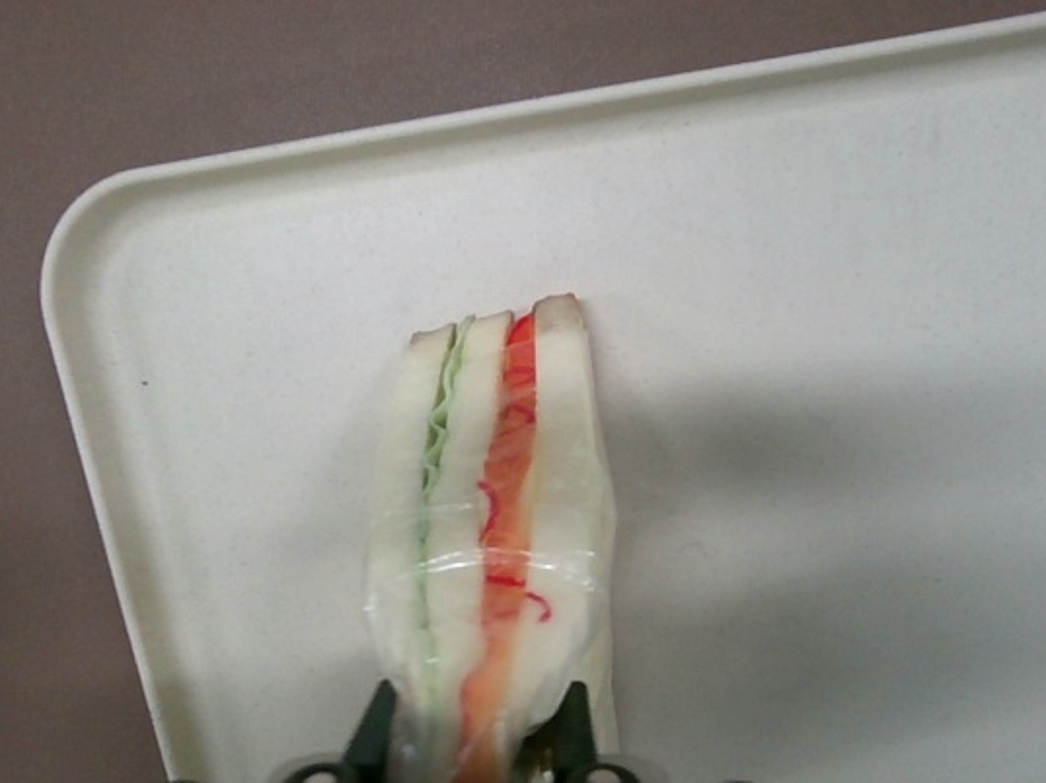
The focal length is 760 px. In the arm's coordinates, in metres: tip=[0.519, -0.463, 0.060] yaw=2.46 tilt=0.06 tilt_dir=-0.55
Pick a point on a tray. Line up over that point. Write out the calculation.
Tray: at (848, 293)
Going straight down, the gripper lands at: (484, 719)
Offset right in the image ≈ 0.091 m
Offset up in the image ≈ 0.092 m
Image right, in the arm's axes = (cos(yaw), sin(yaw)) = (cos(2.46), sin(2.46)) = (-0.777, 0.630)
Image up, in the arm's axes = (-sin(yaw), cos(yaw)) = (-0.630, -0.777)
Move = offset right × image right + offset up × image up = 0.091 × (-0.777, 0.630) + 0.092 × (-0.630, -0.777) = (-0.129, -0.014) m
New position = tip + move = (0.519, -0.463) + (-0.129, -0.014) = (0.390, -0.477) m
Length of the move = √((-0.129)² + (-0.014)²) = 0.130 m
Lined up before moving (within 0.02 m)? 0.130 ≥ 0.02, so no
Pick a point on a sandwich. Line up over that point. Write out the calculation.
Sandwich: at (487, 507)
Going straight down, the gripper lands at: (484, 719)
Offset right in the image ≈ 0.002 m
Offset up in the image ≈ 0.048 m
Image right, in the arm's axes = (cos(yaw), sin(yaw)) = (cos(2.46), sin(2.46)) = (-0.777, 0.630)
Image up, in the arm's axes = (-sin(yaw), cos(yaw)) = (-0.630, -0.777)
Move = offset right × image right + offset up × image up = 0.002 × (-0.777, 0.630) + 0.048 × (-0.630, -0.777) = (-0.032, -0.036) m
New position = tip + move = (0.519, -0.463) + (-0.032, -0.036) = (0.487, -0.499) m
Length of the move = √((-0.032)² + (-0.036)²) = 0.048 m
Lined up before moving (within 0.02 m)? 0.048 ≥ 0.02, so no
